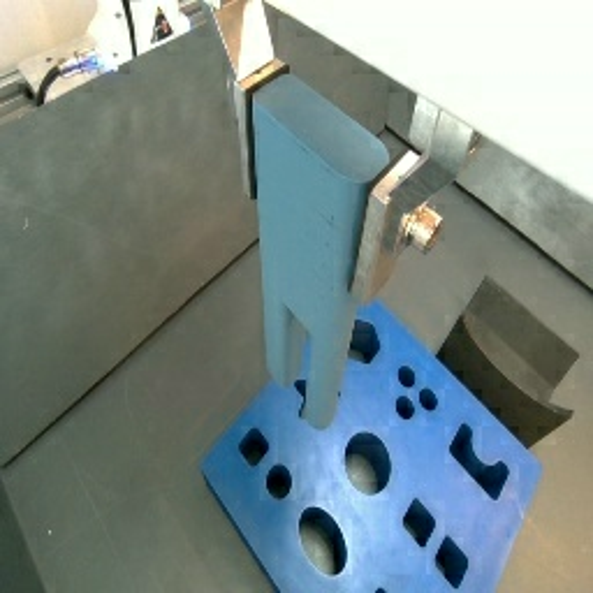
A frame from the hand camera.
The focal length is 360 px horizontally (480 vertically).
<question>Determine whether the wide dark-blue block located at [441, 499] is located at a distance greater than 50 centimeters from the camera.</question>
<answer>No.</answer>
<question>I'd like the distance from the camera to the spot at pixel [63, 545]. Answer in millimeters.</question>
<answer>~333 millimeters.</answer>
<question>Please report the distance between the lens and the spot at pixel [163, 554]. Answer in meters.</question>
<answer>~0.335 meters.</answer>
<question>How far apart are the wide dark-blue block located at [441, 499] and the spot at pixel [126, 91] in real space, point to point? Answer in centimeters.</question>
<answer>~44.2 centimeters.</answer>
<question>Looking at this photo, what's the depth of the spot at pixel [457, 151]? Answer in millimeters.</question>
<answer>~93 millimeters.</answer>
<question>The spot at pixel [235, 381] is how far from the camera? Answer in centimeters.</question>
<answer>~41.5 centimeters.</answer>
